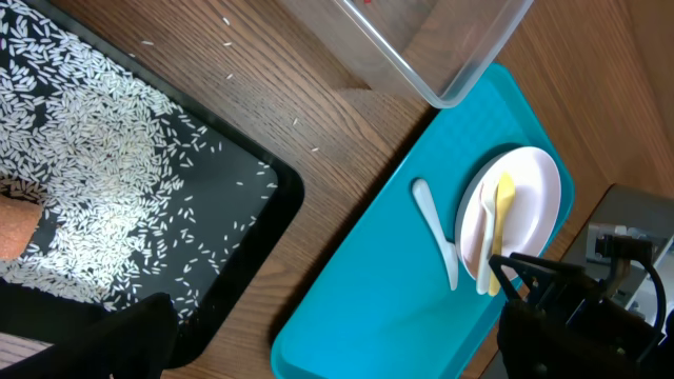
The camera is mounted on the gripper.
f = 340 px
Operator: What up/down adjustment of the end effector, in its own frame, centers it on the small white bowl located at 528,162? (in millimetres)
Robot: down 86 millimetres
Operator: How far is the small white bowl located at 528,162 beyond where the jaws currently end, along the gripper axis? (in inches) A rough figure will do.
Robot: 13 inches
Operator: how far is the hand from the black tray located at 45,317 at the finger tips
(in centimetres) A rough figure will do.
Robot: 25 centimetres
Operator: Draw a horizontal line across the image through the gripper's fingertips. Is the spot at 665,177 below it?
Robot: no
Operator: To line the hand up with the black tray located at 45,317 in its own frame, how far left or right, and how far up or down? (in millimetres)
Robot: left 202 millimetres; down 111 millimetres
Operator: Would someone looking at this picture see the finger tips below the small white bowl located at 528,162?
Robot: yes
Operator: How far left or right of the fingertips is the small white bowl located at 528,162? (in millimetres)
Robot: right 240 millimetres
